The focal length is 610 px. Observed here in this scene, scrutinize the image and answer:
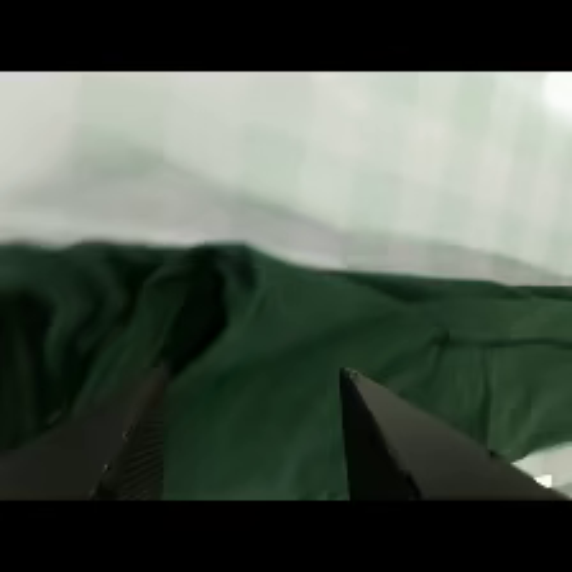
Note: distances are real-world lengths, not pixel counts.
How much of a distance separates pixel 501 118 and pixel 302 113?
0.184 m

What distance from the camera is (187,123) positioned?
0.272m

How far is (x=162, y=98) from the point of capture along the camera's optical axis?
26.2cm

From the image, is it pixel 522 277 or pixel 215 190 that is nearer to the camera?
pixel 215 190

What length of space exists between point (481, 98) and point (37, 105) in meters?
0.293

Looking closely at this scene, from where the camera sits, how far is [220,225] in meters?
0.291

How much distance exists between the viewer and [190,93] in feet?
0.885

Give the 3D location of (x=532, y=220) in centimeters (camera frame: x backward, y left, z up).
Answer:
(-47.1, -20.4, 5.8)

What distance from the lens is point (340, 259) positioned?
0.347 metres

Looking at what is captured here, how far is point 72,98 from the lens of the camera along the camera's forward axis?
0.238m

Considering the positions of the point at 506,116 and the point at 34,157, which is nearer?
the point at 34,157

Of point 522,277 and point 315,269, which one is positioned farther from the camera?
point 522,277

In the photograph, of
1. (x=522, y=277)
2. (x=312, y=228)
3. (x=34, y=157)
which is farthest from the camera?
(x=522, y=277)

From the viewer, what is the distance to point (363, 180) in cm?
34.8

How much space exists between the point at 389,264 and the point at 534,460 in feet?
0.928

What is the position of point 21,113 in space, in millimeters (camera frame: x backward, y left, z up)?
(-227, 91, 68)

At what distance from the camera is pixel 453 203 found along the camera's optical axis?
0.404 metres

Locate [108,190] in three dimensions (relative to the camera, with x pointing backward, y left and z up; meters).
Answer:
(-0.254, 0.065, 0.044)

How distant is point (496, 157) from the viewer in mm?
427

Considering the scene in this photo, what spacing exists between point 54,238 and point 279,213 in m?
0.116

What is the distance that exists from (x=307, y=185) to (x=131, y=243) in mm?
106

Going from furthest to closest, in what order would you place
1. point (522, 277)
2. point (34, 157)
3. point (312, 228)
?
1. point (522, 277)
2. point (312, 228)
3. point (34, 157)

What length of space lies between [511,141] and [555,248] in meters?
0.114
